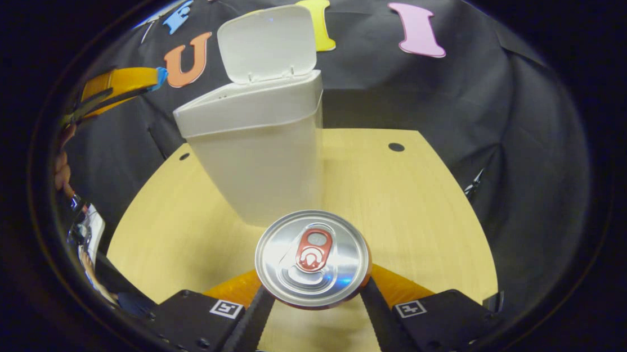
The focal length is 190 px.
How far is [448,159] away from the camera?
60.7 centimetres

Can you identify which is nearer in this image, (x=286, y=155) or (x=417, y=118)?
(x=286, y=155)

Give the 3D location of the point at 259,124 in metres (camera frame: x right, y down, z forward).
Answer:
(-0.060, -0.064, 0.185)

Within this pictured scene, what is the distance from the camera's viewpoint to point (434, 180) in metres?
0.403

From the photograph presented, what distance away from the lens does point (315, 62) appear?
10.66 inches

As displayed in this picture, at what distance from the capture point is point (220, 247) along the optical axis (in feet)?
1.028

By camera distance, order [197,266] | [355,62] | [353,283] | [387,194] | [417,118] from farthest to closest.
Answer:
[417,118], [355,62], [387,194], [197,266], [353,283]

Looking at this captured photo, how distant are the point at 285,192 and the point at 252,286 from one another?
0.185 metres

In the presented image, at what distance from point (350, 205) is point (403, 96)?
0.477 metres

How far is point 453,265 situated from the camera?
21.8 cm

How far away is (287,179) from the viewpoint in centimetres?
25.0

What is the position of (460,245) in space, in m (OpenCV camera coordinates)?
(0.299, 0.155, 0.246)

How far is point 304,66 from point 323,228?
1.056ft

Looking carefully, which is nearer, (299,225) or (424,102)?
(299,225)

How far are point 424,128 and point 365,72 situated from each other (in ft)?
1.094

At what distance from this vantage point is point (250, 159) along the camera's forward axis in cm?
22.5

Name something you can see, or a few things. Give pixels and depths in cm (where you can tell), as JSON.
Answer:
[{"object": "pop can", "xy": [312, 257], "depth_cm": 9.4}, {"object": "lid", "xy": [267, 42]}, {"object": "desk", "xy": [408, 224], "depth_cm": 31.6}, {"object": "bin", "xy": [256, 146], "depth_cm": 20.9}]

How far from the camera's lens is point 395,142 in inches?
22.21
